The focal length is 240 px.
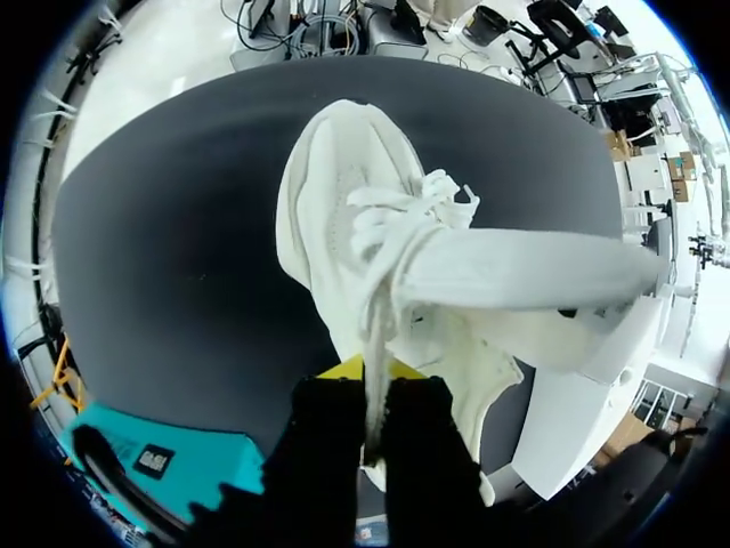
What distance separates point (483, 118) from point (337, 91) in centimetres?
17.3

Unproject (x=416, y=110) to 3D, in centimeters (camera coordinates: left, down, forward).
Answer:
(-4.9, -16.7, 21.0)

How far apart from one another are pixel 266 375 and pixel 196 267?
0.410ft

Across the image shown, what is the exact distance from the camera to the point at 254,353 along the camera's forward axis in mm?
203

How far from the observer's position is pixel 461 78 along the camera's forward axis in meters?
0.22

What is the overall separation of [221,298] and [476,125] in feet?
1.08

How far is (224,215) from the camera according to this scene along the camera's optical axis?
0.19 m

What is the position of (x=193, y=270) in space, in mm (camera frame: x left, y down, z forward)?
(169, 1, 183)

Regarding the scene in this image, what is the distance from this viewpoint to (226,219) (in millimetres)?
187

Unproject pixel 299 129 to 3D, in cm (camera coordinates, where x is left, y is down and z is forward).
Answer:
(6.6, -13.0, 19.1)

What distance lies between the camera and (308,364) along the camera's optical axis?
0.21 metres

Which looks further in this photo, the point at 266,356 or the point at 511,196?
the point at 511,196

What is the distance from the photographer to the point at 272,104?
183 millimetres

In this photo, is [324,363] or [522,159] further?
[522,159]

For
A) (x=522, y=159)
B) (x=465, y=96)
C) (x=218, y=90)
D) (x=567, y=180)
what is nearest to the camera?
(x=218, y=90)

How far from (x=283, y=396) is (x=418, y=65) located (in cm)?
40.2

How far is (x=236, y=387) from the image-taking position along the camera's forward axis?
20.2cm

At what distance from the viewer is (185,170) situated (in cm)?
17.1

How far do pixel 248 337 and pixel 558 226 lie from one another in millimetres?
412

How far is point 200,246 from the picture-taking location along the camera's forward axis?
0.18m

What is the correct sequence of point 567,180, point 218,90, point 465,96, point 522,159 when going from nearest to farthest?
point 218,90
point 465,96
point 522,159
point 567,180

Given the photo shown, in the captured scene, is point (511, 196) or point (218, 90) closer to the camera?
point (218, 90)

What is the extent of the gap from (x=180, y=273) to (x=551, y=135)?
0.52 m
